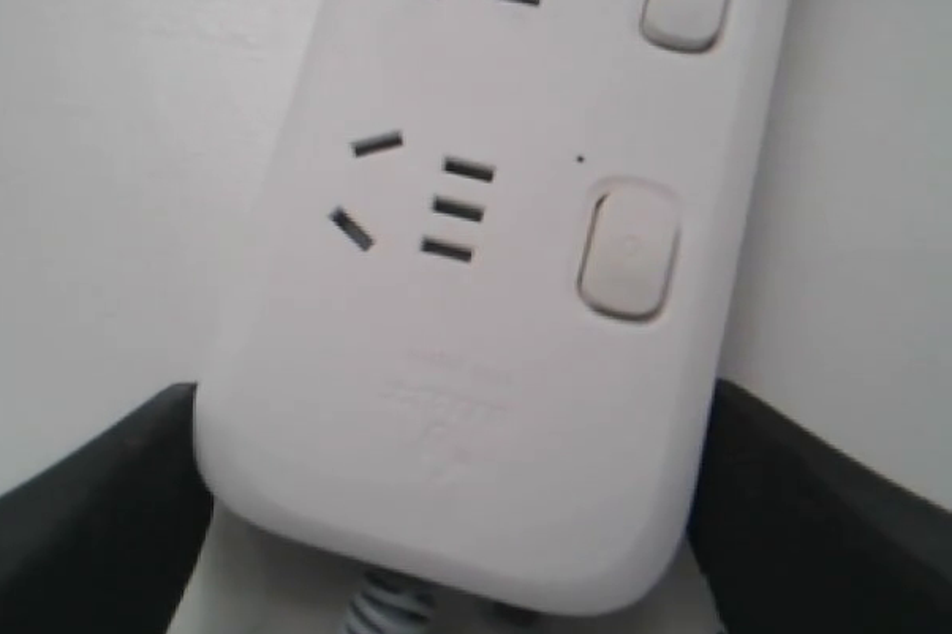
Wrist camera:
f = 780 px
- Needed: the hand-frame displacement taking the fingertips to the power strip at (x=457, y=384). In meters, please.
- Right by 0.000 metres; up by 0.020 metres; back by 0.009 metres.
